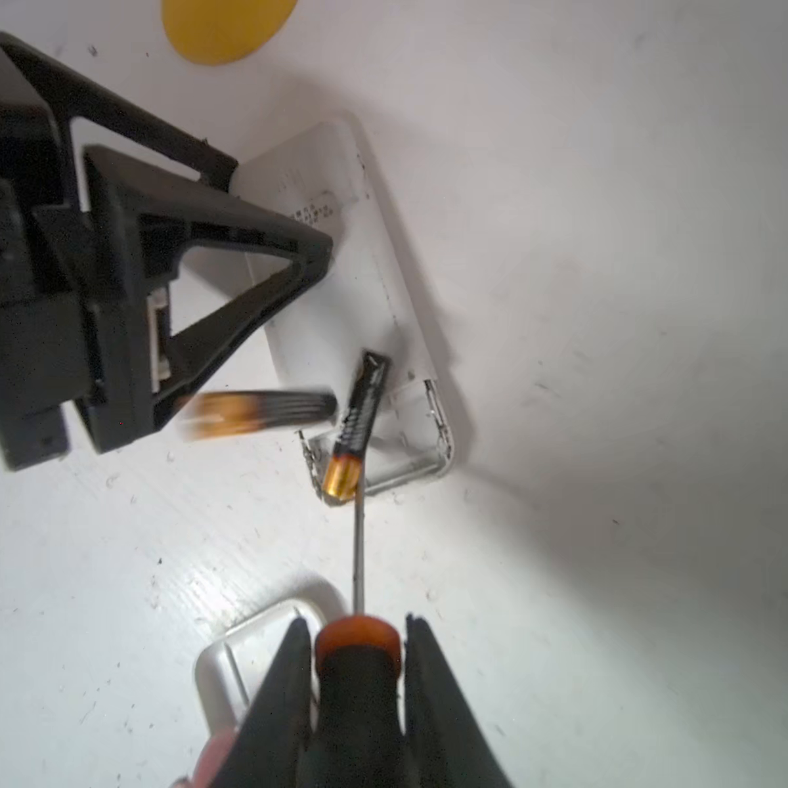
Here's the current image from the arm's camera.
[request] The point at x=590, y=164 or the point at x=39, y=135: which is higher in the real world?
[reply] The point at x=39, y=135
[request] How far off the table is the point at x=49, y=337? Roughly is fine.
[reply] 9 centimeters
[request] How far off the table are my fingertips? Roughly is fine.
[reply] 6 centimeters
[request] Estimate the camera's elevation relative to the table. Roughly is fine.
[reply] 16 centimeters
